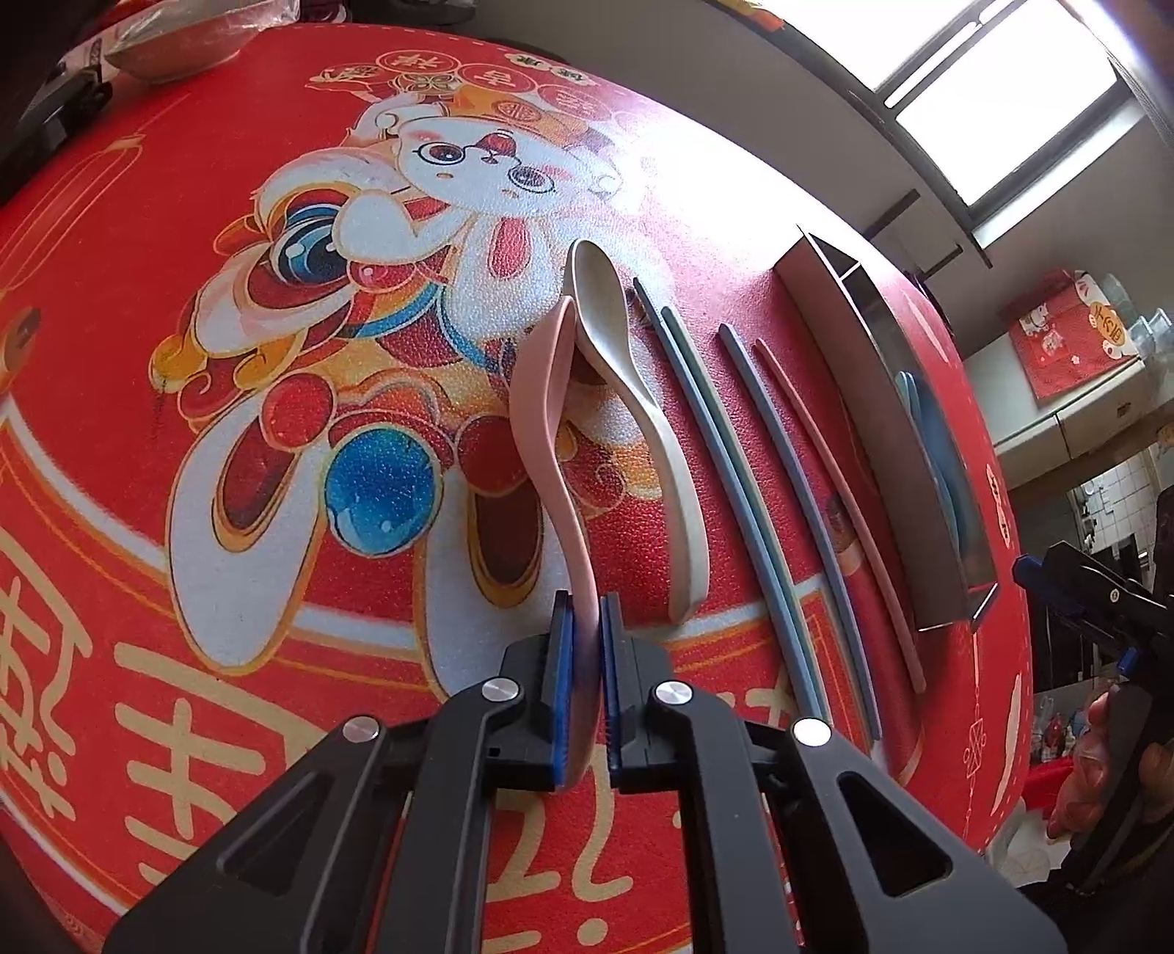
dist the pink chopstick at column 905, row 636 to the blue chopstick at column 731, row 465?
5.9 inches

